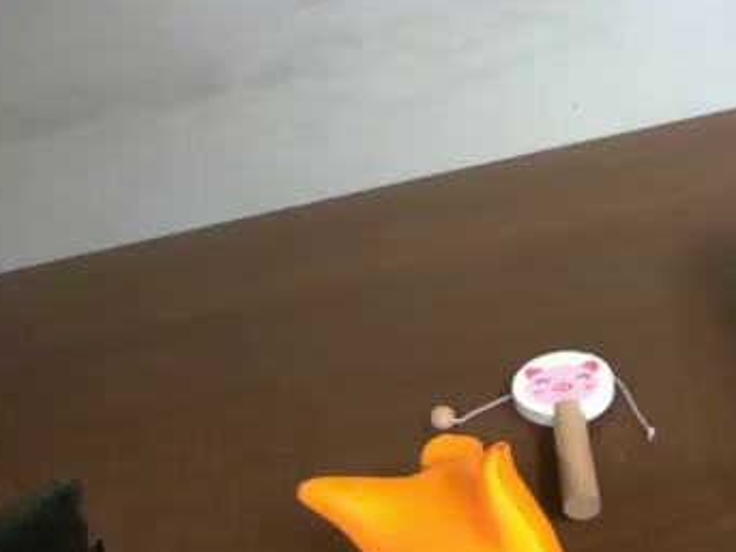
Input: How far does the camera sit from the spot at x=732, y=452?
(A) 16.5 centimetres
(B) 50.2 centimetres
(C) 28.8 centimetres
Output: C
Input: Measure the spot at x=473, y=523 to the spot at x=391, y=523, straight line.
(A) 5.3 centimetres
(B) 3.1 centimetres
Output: B
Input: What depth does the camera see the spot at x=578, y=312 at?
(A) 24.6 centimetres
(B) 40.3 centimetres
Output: B
